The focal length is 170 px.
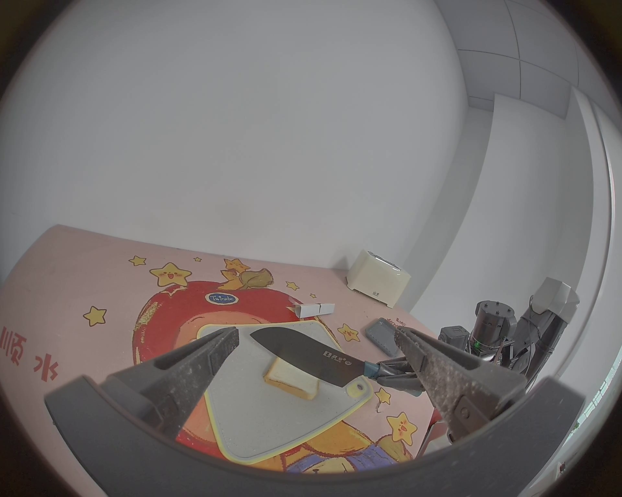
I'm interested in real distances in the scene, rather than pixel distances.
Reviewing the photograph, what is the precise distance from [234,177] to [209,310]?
30.3cm

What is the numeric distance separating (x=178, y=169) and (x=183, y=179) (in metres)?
0.026

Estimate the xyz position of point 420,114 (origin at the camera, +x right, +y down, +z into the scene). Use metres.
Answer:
(0.587, -0.715, 0.647)

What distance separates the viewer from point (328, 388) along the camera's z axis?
0.695ft

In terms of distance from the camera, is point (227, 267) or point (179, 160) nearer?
point (179, 160)

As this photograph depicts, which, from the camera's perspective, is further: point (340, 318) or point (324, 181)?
point (324, 181)

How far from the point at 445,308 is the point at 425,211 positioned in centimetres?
75.9

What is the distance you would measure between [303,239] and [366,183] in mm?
354

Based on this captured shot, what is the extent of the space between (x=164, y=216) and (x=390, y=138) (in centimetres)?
85.1

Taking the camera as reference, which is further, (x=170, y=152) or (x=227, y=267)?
(x=227, y=267)

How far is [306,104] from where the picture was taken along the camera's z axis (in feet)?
1.234

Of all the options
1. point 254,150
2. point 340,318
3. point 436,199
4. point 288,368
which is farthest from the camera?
point 436,199

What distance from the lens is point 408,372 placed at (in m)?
0.187

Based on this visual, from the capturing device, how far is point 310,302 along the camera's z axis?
432 millimetres

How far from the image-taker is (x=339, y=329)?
1.234 ft

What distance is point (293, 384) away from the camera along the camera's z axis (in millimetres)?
190

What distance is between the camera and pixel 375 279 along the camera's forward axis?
0.624 meters

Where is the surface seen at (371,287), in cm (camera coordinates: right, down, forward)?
(24.2, 15.9, 63.1)

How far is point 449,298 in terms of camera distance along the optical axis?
1.016m

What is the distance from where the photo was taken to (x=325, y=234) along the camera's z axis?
2.106ft

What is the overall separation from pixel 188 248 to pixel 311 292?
0.360 meters

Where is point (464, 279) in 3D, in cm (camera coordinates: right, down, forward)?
(113.3, 23.2, 95.4)

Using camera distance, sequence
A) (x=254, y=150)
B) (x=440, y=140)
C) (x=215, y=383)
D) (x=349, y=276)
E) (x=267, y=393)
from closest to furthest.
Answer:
(x=215, y=383) < (x=267, y=393) < (x=254, y=150) < (x=349, y=276) < (x=440, y=140)
